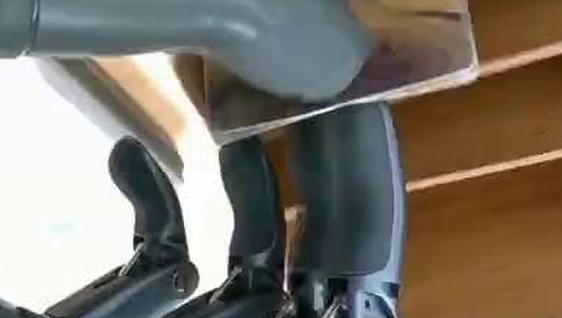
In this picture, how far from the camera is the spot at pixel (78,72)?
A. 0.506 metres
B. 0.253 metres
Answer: B. 0.253 metres
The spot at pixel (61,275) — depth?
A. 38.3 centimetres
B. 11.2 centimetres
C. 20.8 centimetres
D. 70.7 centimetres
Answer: A. 38.3 centimetres
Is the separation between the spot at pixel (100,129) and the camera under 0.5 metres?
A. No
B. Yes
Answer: B. Yes
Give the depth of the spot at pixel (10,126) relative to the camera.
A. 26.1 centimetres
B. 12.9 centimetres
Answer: A. 26.1 centimetres
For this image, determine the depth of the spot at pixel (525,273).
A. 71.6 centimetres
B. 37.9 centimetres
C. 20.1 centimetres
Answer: C. 20.1 centimetres
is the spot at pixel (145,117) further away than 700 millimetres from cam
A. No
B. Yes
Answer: A. No
